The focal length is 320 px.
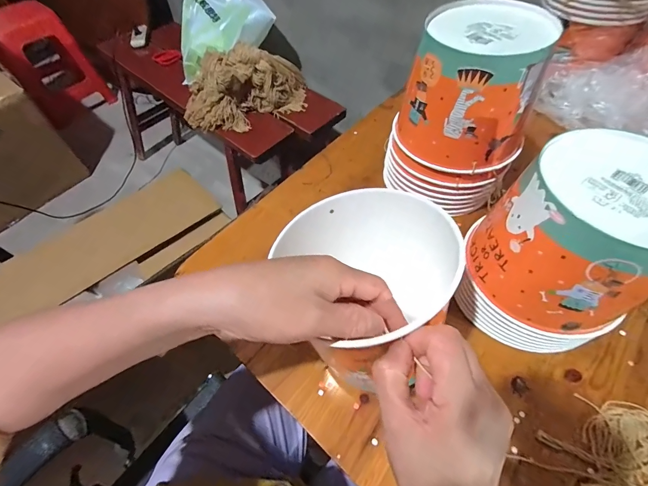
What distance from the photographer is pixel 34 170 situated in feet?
4.386

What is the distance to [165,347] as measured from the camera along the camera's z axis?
0.224 meters

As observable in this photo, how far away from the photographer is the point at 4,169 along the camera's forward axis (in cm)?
122.9

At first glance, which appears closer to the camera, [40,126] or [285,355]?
[285,355]

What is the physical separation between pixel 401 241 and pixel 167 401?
0.564 meters

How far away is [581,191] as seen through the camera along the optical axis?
269 millimetres

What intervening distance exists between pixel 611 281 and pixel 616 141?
12.8 cm

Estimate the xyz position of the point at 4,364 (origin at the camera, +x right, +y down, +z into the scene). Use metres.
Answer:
(-0.218, 0.082, 0.214)

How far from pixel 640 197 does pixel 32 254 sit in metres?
1.004

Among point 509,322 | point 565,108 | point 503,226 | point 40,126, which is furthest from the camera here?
point 40,126

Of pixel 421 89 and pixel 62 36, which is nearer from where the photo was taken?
pixel 421 89

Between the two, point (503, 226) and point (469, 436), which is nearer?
point (469, 436)

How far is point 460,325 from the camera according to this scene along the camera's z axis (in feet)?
1.271

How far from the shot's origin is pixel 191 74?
0.979 metres

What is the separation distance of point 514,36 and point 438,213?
0.215 meters

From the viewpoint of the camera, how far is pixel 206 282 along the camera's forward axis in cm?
19.0

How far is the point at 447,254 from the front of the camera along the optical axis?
0.254 meters

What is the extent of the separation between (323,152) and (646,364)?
47.9 centimetres

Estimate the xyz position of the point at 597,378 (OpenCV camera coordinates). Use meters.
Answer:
(0.281, 0.139, 0.352)

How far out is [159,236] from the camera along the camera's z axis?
2.632 feet

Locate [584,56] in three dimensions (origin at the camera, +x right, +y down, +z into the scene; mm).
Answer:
(442, -318, 559)

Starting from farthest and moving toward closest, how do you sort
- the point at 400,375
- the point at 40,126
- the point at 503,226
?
the point at 40,126 → the point at 503,226 → the point at 400,375

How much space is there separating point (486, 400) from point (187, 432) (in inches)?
17.93
